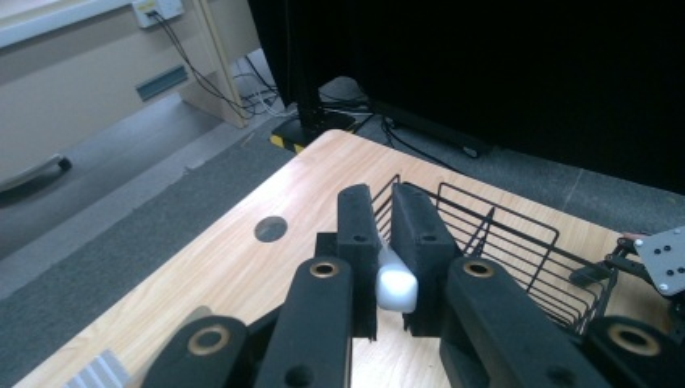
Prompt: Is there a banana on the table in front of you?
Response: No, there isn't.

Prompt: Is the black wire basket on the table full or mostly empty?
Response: Mostly empty

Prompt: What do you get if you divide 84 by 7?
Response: Dividing 84 by 7 gives 12.

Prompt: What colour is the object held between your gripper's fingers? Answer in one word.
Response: White

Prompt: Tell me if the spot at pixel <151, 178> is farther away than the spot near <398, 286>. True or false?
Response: True

